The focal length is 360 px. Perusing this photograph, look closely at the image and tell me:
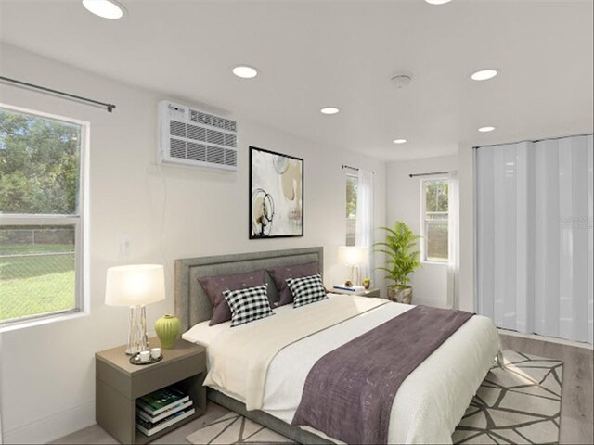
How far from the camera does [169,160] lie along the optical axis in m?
2.74

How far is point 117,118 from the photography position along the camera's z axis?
255cm

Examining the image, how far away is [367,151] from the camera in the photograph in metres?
5.05

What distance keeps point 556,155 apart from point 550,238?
0.91 m

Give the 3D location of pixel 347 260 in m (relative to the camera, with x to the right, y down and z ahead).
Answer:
(0.63, 0.48, 4.50)

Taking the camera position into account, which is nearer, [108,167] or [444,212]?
[108,167]

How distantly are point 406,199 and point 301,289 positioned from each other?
9.88 feet

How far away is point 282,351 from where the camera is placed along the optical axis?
2.24 m

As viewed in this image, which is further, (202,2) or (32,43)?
(32,43)

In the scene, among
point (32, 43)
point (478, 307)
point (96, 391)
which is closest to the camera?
point (32, 43)

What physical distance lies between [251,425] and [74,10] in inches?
99.9

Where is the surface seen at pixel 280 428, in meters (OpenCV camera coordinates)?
(-0.10, 1.27, 2.22)

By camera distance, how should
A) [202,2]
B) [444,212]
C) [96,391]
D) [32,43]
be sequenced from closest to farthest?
[202,2] → [32,43] → [96,391] → [444,212]

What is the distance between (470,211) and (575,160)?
1.15 metres

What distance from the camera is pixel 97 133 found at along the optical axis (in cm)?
244

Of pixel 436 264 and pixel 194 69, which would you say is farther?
pixel 436 264

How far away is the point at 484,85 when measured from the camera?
2594 mm

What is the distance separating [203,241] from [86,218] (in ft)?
3.12

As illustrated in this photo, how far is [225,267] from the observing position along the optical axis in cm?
318

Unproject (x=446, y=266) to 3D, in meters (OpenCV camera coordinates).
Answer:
(2.23, 0.66, 5.38)

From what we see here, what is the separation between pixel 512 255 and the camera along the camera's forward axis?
420 cm

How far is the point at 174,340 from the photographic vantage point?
248 centimetres

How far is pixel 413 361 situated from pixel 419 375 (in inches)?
6.8
